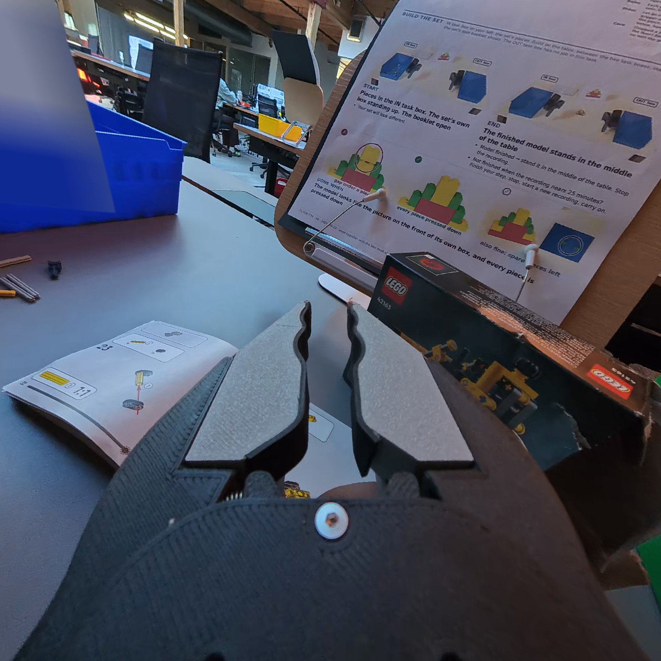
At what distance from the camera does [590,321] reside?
227 mm

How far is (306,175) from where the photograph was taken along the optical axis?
310mm

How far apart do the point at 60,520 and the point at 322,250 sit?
25.5cm

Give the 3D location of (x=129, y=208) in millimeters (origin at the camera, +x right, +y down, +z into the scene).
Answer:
(-271, -165, 375)

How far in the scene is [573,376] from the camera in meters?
0.12

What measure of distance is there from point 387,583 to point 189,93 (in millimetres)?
1761

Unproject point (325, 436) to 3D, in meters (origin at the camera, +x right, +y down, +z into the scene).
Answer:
(-0.004, 0.076, 0.198)

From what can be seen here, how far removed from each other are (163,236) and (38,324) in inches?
8.07

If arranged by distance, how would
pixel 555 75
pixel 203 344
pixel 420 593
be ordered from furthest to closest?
pixel 555 75
pixel 203 344
pixel 420 593

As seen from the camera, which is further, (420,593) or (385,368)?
(385,368)

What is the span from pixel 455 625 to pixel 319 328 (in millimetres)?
273

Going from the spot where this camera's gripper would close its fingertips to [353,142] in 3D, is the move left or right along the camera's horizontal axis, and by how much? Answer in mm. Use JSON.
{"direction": "right", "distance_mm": 25}

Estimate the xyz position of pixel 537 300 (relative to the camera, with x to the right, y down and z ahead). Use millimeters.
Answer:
(178, -26, 238)

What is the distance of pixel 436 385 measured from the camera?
0.08m

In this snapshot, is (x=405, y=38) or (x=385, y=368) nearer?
(x=385, y=368)

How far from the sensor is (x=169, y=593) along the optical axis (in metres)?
0.04

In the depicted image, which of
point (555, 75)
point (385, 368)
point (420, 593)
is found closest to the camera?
point (420, 593)

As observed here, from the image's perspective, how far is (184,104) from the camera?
127.4 cm

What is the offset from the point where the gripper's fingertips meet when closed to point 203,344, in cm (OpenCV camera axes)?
(-9.6, 2.5, 5.8)

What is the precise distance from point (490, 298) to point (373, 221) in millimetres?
164

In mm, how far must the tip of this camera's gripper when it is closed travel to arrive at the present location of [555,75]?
296

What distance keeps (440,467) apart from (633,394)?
0.11m

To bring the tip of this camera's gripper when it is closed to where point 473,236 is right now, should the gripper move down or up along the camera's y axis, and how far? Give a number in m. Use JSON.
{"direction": "up", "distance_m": 0.073}

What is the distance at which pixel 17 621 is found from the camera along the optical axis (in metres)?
0.10

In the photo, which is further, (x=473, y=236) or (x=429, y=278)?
(x=473, y=236)

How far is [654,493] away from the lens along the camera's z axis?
4.59 inches

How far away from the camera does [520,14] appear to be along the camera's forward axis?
0.25m
